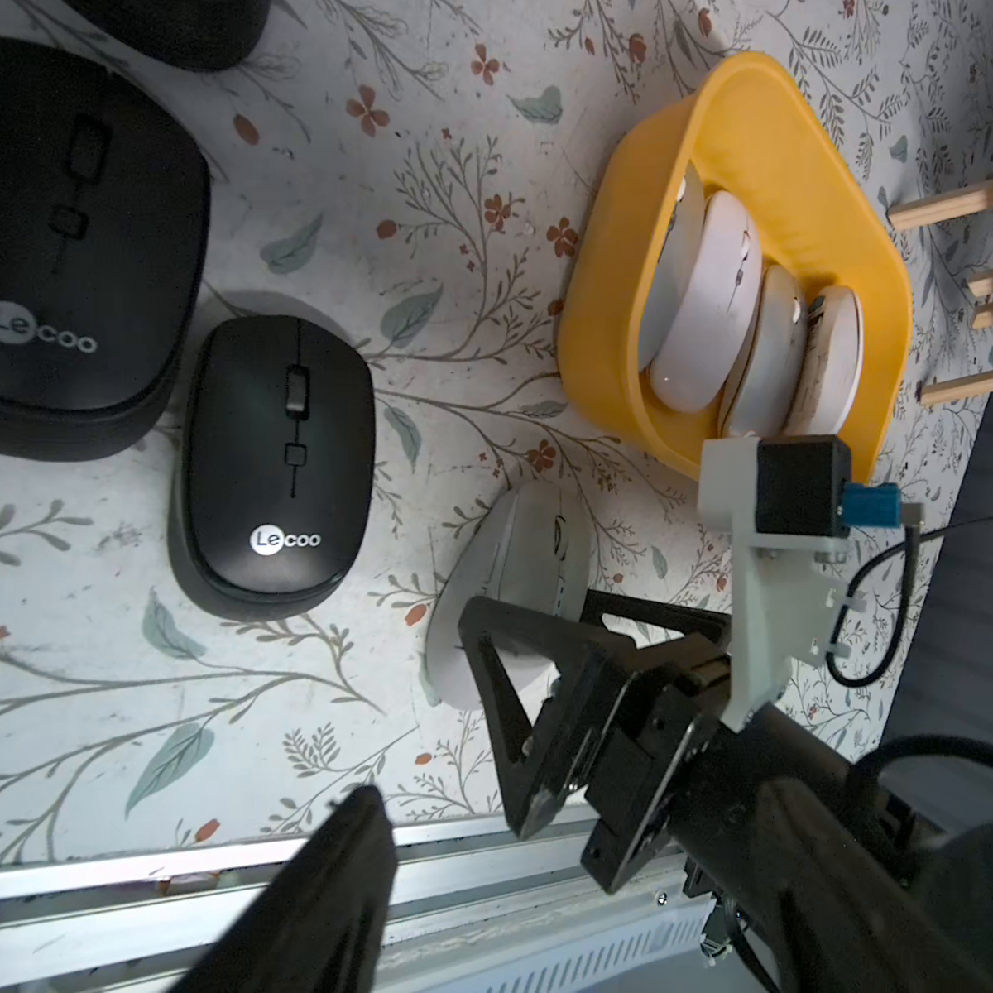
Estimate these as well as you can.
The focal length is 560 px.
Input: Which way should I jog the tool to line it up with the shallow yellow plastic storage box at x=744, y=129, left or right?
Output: right
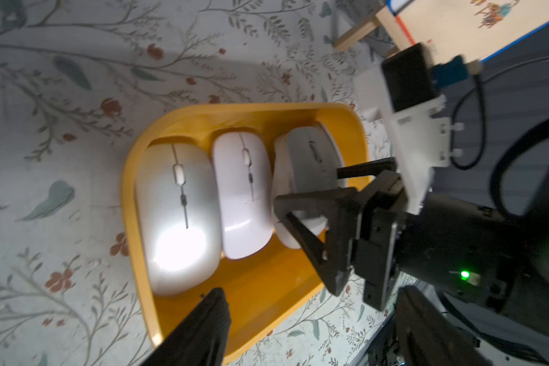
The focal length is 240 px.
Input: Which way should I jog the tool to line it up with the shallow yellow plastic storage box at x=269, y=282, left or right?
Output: left
